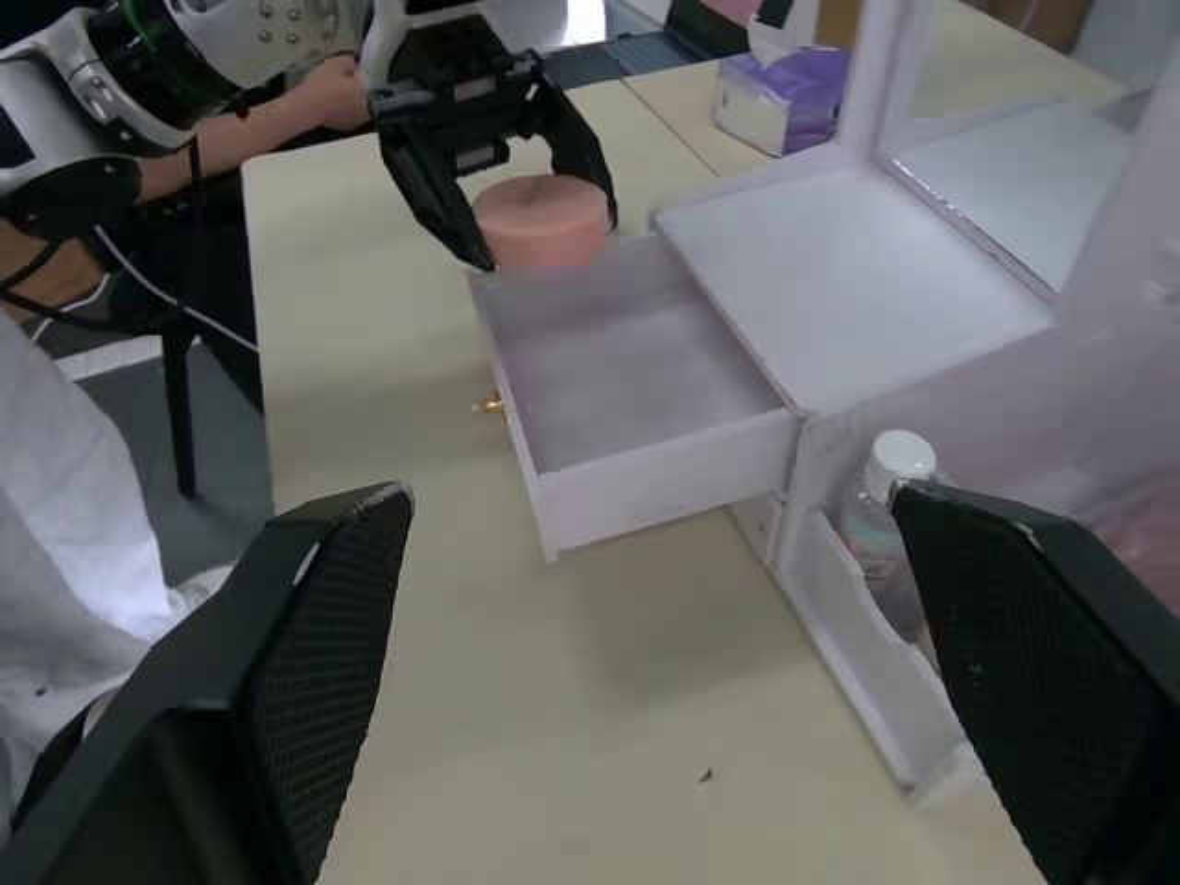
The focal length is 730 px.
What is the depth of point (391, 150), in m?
0.294
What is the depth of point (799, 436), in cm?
29.3
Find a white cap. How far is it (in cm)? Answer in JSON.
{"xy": [904, 456], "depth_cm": 26.3}
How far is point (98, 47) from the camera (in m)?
0.312
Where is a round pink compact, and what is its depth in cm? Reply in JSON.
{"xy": [539, 220], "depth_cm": 28.5}
